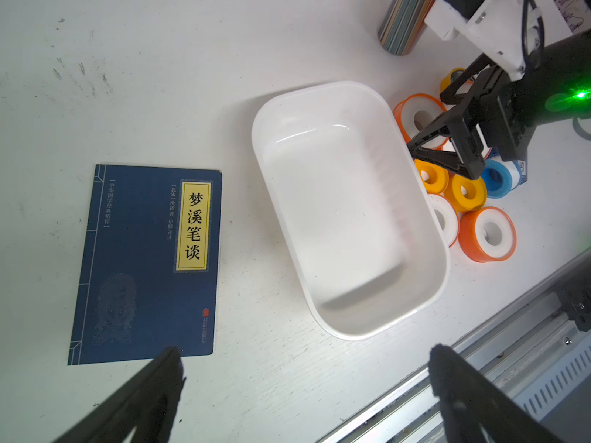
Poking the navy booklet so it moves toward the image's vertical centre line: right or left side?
left

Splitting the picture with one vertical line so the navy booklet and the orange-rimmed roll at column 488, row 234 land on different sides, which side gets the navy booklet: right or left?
left

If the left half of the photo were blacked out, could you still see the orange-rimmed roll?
yes

